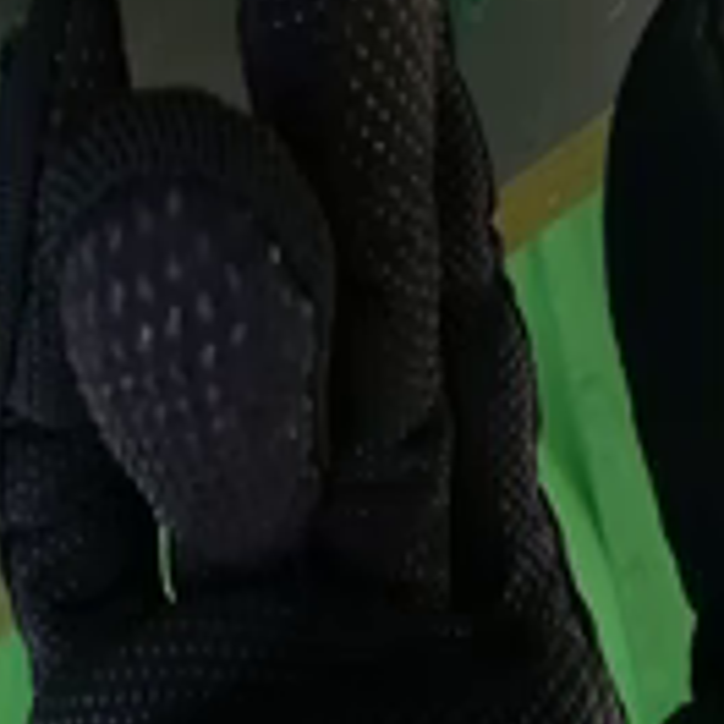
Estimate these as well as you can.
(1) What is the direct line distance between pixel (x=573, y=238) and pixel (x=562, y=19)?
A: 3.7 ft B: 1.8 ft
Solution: A
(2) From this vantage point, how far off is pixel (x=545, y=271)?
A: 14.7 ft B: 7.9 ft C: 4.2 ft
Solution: C
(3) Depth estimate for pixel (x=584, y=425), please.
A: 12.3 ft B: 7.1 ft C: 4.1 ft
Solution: C
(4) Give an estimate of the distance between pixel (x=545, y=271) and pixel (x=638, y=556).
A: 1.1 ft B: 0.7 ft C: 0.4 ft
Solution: A
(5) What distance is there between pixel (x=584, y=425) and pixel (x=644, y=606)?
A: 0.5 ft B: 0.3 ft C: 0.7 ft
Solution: C
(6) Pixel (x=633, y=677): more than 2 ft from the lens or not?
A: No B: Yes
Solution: B
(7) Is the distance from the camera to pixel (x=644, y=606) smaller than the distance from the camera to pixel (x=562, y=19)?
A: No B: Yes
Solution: A
